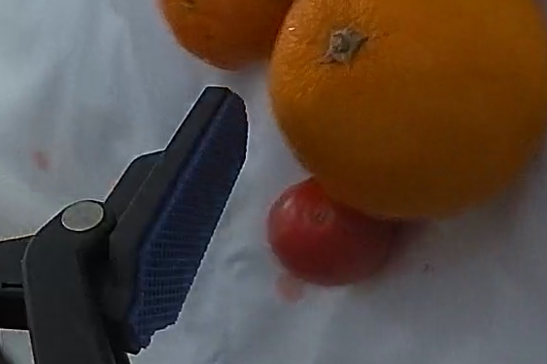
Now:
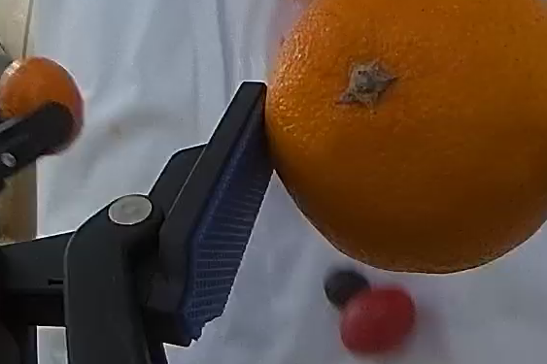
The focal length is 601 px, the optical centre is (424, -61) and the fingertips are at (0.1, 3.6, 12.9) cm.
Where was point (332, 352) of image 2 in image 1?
[312, 280]
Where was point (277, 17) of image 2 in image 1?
out of view
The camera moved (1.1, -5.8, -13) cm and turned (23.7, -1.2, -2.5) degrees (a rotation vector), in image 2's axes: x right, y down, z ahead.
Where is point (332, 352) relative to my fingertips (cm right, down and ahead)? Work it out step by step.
Match in image 1: (312, 280)
Lens distortion: too large to triangulate
Depth ≈ 23.7 cm
Right of the camera ≈ -4.4 cm
Down from the camera ≈ 20.0 cm
Offset = (right, down, depth) - fingertips = (-4.4, 20.0, 23.7) - (0.1, 3.6, 12.9) = (-4.5, 16.4, 10.8) cm
Would the fingertips close on that exact spot? no
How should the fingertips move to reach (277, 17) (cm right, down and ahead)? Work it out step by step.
Match in image 1: out of view, so can't triangulate
Depth ≈ 35.5 cm
Right of the camera ≈ -9.0 cm
Down from the camera ≈ 4.8 cm
Offset = (right, down, depth) - fingertips = (-9.0, 4.8, 35.5) - (0.1, 3.6, 12.9) = (-9.1, 1.2, 22.6) cm
Would the fingertips close on that exact spot? no
